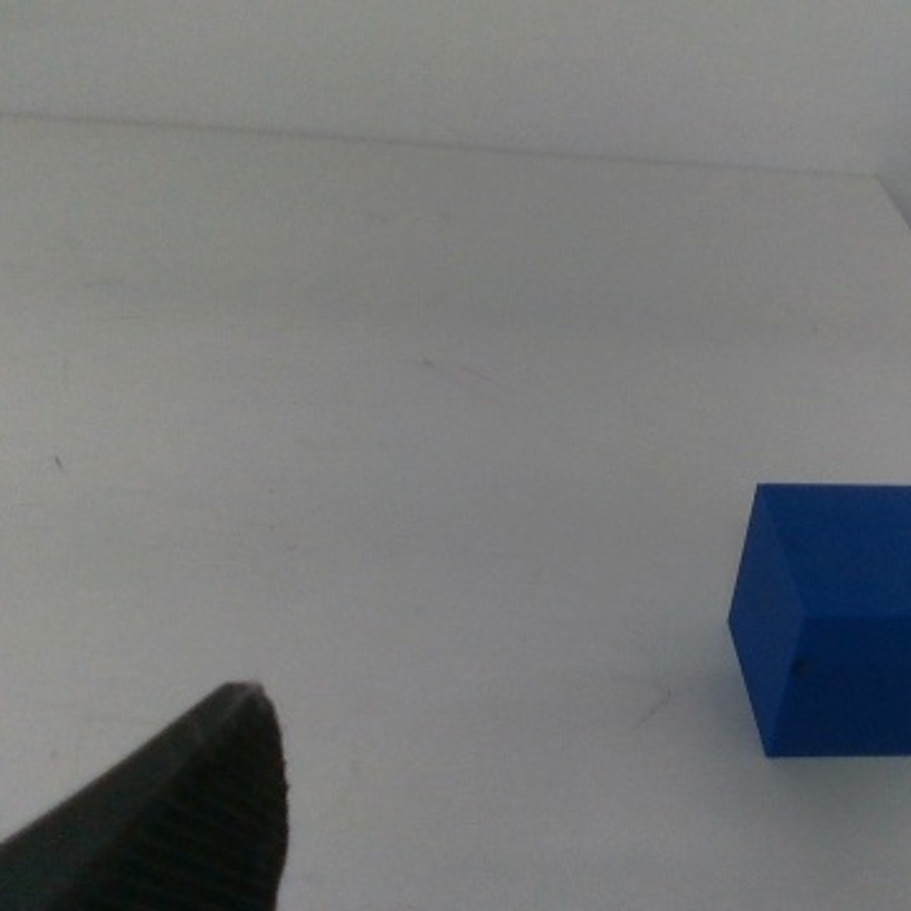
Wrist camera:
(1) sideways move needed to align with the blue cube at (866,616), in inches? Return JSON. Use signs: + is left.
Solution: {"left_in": -2.4}
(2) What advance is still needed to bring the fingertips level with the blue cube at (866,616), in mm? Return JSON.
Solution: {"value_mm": 140}
